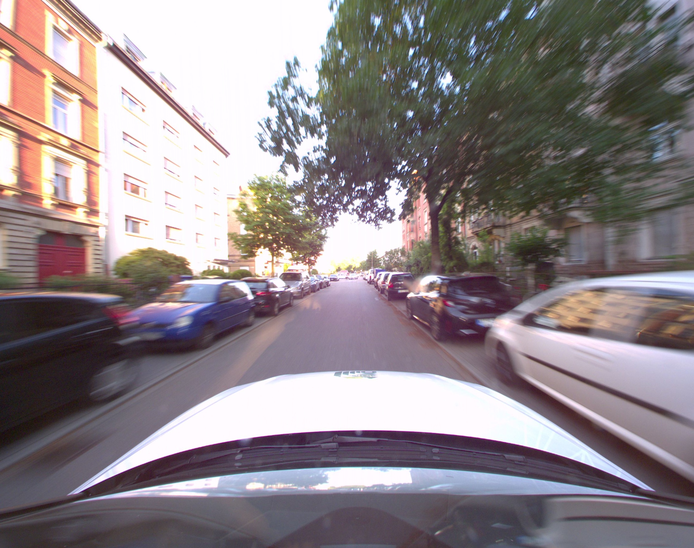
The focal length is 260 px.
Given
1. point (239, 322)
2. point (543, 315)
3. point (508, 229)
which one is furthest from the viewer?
point (508, 229)

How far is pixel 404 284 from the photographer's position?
44.0 feet

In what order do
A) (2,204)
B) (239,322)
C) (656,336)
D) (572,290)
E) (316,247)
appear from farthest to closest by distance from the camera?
(316,247) → (2,204) → (239,322) → (572,290) → (656,336)

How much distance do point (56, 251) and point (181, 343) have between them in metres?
15.2

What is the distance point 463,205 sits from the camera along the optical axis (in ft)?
27.6

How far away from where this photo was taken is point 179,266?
16.9 metres

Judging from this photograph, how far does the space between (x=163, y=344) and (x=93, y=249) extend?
15.7 m

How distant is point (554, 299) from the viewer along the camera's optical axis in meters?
2.79

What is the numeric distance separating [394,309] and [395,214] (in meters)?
5.76

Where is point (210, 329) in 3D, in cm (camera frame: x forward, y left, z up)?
(573, 311, -124)

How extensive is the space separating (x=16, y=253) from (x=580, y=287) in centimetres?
1978

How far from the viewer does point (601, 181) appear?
17.2ft

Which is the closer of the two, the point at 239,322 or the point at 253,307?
the point at 239,322

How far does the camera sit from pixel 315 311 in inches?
415

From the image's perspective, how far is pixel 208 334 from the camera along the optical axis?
571cm

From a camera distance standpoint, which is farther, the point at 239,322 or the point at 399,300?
the point at 399,300

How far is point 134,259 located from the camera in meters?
15.8

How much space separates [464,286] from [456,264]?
904 cm

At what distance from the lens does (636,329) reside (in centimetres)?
213

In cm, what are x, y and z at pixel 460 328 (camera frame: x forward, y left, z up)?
(493, -206, -105)

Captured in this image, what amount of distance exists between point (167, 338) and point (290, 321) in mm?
3841

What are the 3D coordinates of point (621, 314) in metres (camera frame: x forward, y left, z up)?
(2.00, -2.07, -0.32)

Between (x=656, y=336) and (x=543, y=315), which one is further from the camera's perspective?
(x=543, y=315)
